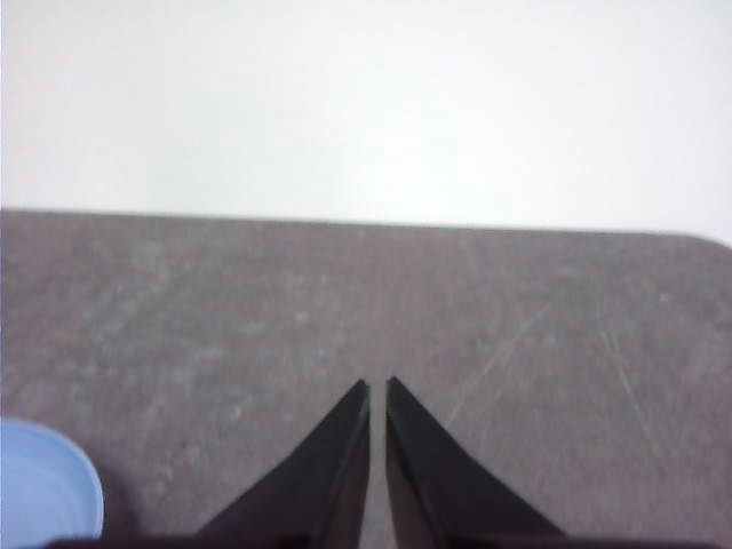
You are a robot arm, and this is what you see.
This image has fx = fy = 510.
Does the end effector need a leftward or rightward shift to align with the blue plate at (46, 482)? left
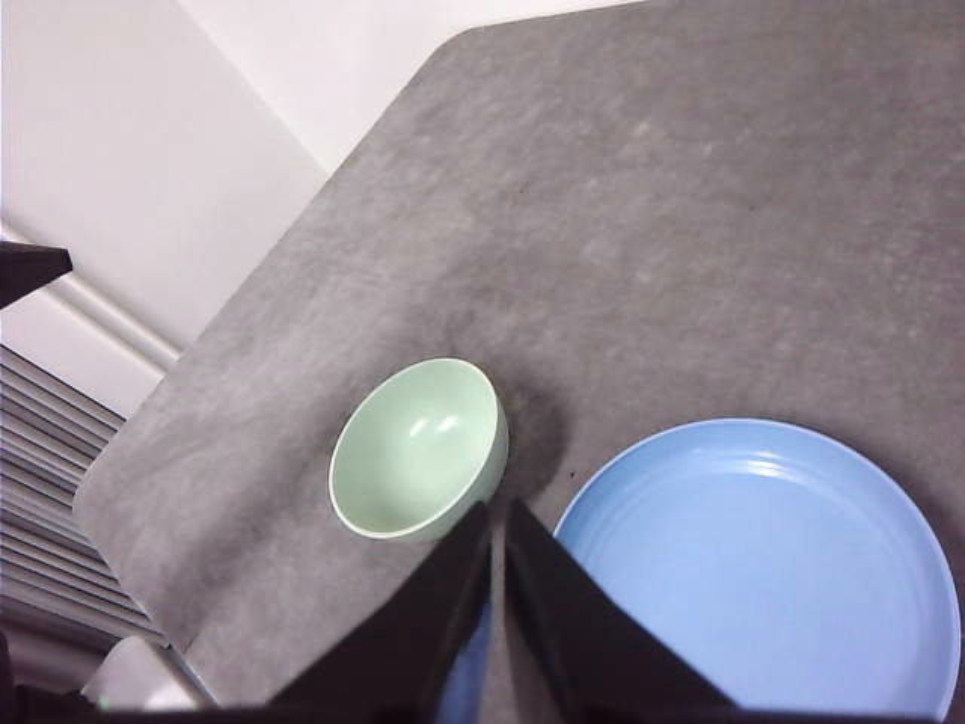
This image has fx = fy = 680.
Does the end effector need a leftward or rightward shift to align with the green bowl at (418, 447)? left
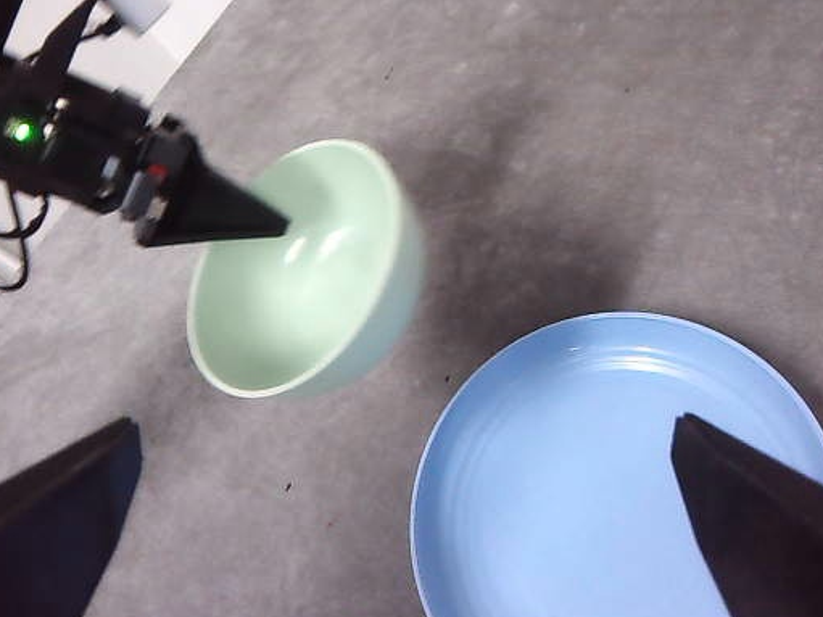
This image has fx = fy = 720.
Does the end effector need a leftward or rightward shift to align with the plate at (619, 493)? right
